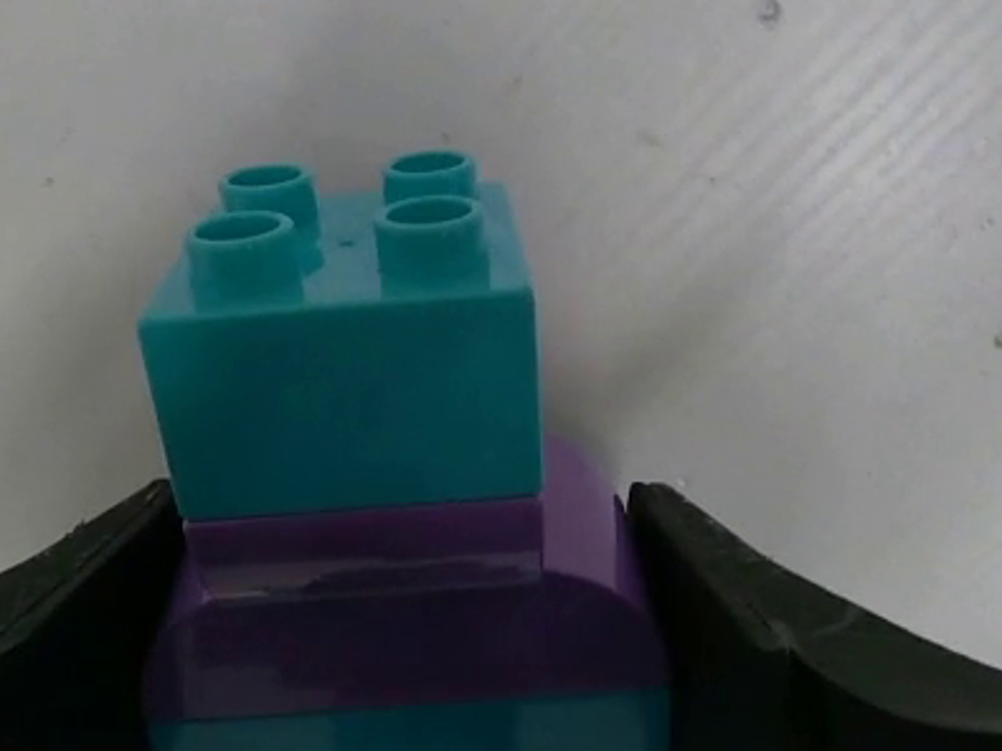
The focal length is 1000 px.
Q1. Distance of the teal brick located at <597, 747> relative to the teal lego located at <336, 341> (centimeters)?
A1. They're about 5.5 cm apart.

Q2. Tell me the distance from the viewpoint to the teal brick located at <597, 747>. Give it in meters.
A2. I'd estimate 0.110 m.

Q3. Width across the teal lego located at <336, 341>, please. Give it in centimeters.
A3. Probably around 3.6 cm.

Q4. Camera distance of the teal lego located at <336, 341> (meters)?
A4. About 0.090 m.

